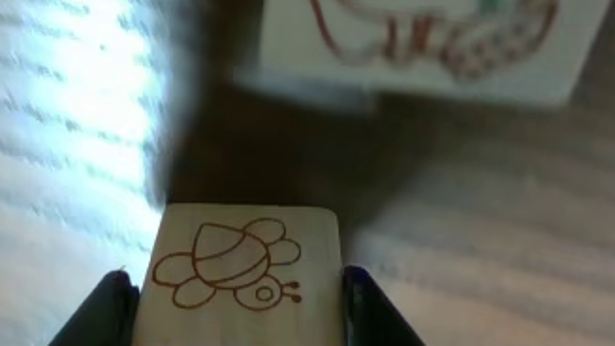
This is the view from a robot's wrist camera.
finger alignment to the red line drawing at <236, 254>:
right by 0.1 in and up by 0.5 in
